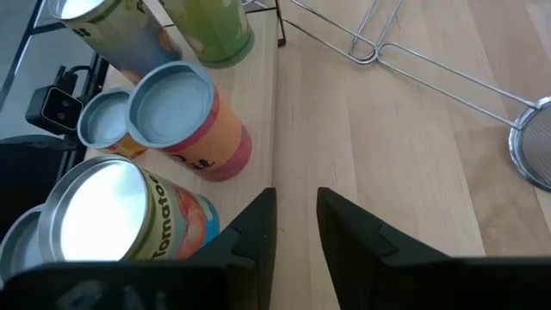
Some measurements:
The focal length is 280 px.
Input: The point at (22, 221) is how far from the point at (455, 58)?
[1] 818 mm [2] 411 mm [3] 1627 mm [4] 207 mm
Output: 2
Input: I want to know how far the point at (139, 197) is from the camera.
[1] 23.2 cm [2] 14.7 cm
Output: 2
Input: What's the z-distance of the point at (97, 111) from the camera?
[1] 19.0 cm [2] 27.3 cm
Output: 2
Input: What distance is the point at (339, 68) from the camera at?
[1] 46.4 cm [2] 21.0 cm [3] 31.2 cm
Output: 3
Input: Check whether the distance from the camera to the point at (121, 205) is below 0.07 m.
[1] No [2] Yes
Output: 1
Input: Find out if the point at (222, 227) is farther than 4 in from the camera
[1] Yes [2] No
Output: 1
